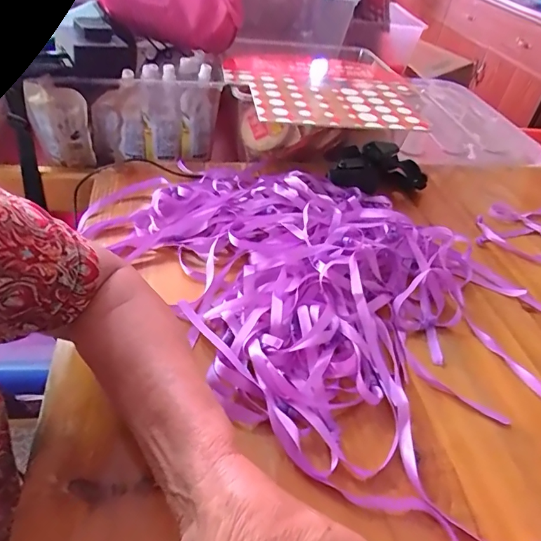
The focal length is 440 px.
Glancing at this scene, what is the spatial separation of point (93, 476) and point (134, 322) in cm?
11.0

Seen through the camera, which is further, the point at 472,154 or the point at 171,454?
the point at 472,154

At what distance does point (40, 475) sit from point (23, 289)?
0.132 m

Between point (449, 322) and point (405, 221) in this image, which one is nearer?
point (449, 322)

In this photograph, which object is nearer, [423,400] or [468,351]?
[423,400]

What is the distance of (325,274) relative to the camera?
16.79 inches

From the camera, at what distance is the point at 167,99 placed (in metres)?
0.656

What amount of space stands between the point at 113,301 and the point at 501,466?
0.317 meters

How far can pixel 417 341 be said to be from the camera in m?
0.413

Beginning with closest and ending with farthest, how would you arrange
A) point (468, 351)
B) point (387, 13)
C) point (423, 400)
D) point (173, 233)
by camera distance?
point (423, 400) < point (468, 351) < point (173, 233) < point (387, 13)

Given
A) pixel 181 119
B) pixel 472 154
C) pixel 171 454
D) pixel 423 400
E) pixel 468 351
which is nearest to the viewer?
pixel 171 454

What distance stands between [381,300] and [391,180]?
0.921 feet

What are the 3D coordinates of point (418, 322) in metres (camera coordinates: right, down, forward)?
(0.144, 0.051, 0.426)

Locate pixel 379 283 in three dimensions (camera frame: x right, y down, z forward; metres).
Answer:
(0.110, 0.013, 0.439)

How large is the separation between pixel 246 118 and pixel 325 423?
503 millimetres

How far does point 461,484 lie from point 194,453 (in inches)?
8.37

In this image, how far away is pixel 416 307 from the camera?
1.455ft

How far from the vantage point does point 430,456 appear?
1.087ft

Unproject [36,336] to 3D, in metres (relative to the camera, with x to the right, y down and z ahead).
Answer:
(-0.268, 0.076, 0.500)

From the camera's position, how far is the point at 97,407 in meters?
0.341

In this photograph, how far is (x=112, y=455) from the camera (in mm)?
314

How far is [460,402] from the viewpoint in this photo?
1.200ft

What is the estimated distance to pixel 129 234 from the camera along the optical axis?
1.660 feet
